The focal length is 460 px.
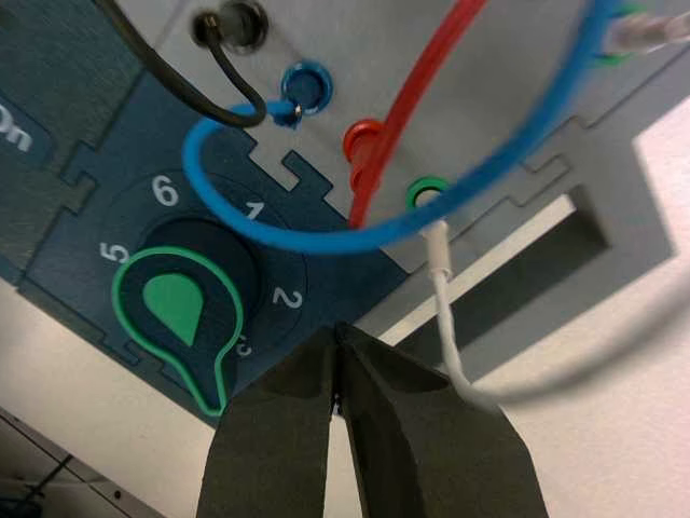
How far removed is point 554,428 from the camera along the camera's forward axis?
300 millimetres

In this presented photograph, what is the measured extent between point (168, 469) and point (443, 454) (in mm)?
341

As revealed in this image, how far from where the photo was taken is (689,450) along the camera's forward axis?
0.30 m

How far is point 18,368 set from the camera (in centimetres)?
30.5

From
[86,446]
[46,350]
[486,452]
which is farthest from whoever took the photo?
[86,446]

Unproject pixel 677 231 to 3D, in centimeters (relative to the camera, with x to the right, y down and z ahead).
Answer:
(15.8, -1.3, 23.1)

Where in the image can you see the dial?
(177, 307)

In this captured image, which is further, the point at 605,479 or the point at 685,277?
the point at 605,479

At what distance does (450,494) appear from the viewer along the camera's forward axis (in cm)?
7.1

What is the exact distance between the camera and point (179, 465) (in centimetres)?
34.2

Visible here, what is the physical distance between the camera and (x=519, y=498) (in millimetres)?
73

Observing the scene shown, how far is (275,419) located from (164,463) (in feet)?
1.06

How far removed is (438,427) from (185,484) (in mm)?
344

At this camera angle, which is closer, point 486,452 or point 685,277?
point 486,452

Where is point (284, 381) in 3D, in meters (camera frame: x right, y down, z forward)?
(-0.013, 0.025, 0.093)

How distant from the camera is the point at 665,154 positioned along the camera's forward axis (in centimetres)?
21.4

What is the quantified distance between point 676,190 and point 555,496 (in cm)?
22.6

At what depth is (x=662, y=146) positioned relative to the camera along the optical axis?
212 mm
